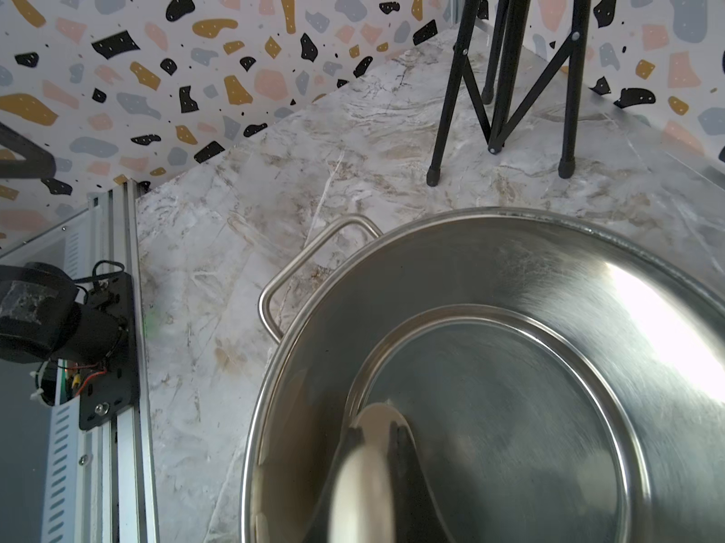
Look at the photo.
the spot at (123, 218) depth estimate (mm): 552
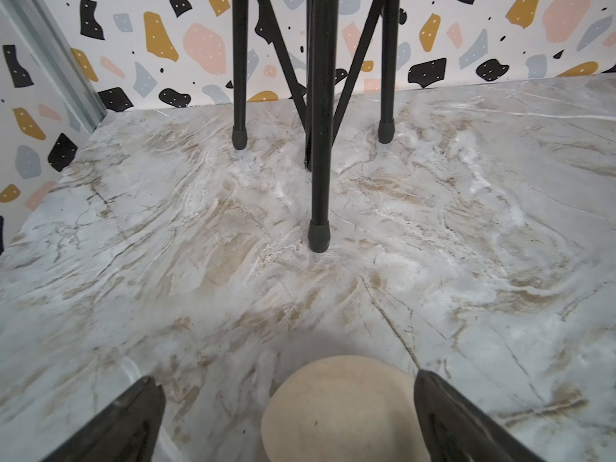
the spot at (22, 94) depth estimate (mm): 300
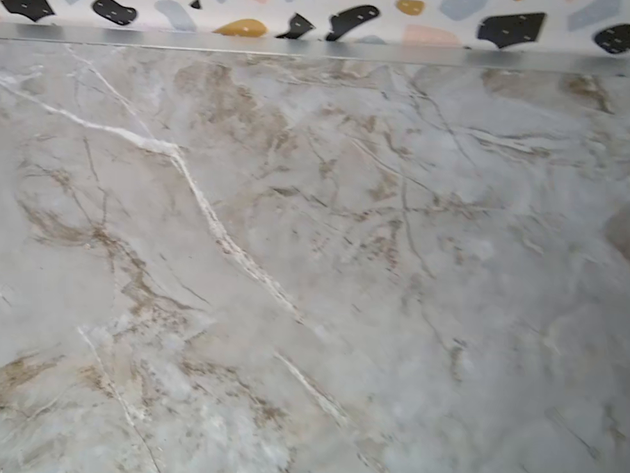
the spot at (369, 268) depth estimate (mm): 361
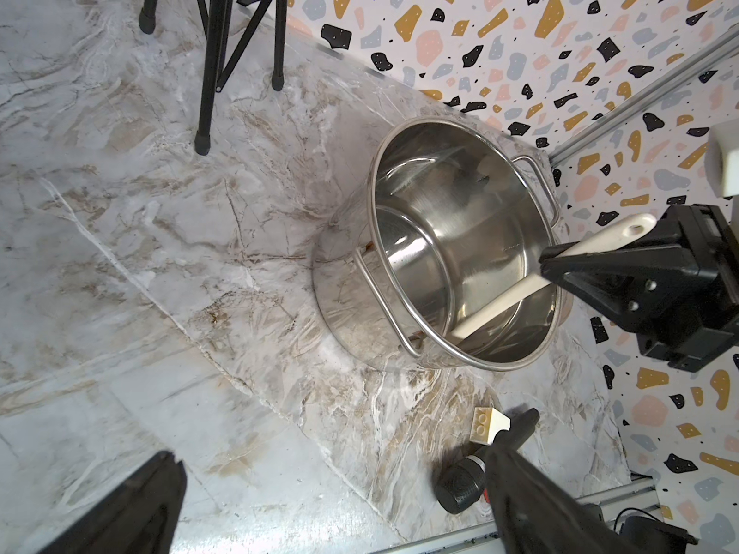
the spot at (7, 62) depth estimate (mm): 290
